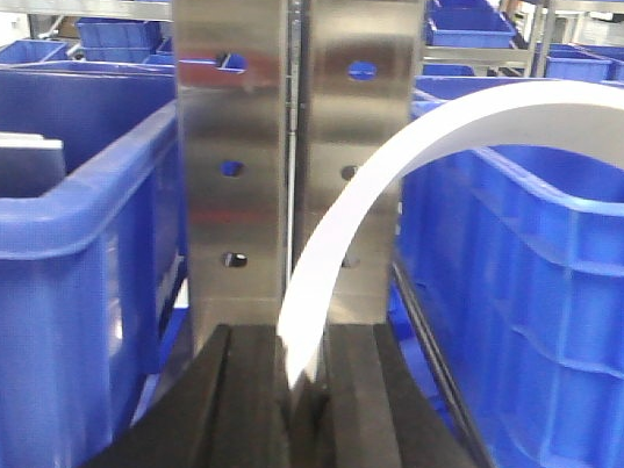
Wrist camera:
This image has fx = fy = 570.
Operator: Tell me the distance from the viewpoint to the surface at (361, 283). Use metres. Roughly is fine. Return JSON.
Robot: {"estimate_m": 0.35}
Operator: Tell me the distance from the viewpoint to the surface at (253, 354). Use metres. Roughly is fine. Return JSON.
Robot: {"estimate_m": 0.10}
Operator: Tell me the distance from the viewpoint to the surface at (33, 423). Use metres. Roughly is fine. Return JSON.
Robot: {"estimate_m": 0.24}
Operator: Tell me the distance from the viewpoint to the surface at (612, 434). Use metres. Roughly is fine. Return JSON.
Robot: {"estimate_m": 0.28}
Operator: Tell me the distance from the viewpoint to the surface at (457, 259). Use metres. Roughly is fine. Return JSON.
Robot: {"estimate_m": 0.43}
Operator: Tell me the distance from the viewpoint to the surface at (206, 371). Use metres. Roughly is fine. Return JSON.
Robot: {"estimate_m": 0.10}
